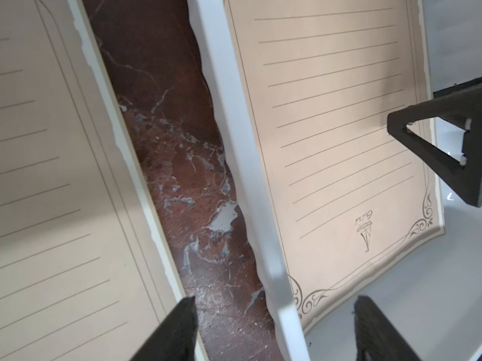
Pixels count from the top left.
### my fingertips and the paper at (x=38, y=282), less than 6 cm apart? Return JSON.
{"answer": false}

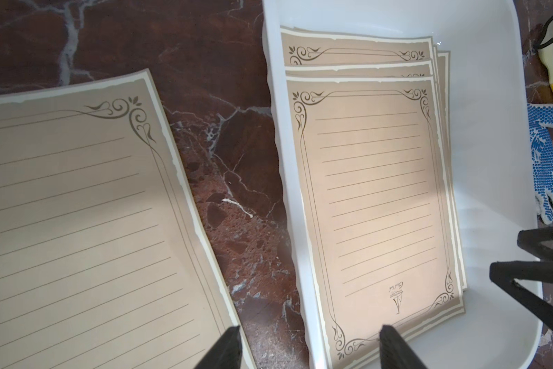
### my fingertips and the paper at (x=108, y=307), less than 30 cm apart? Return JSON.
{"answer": true}

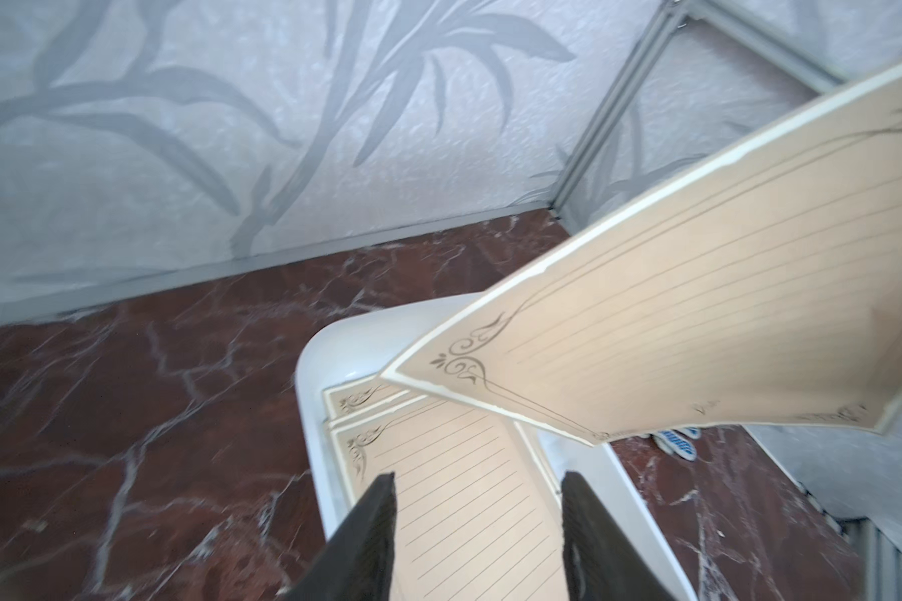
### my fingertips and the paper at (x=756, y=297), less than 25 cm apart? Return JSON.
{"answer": true}

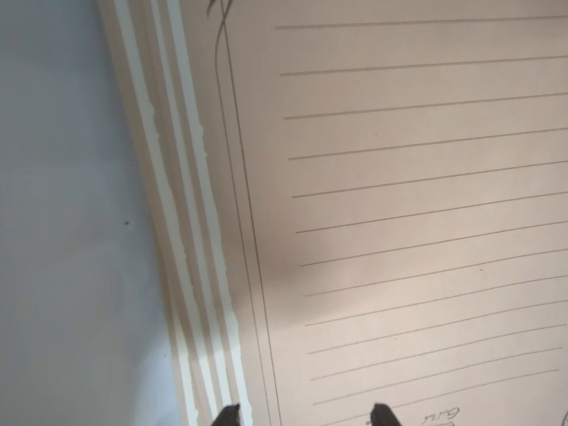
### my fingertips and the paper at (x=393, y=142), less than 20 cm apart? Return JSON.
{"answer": true}

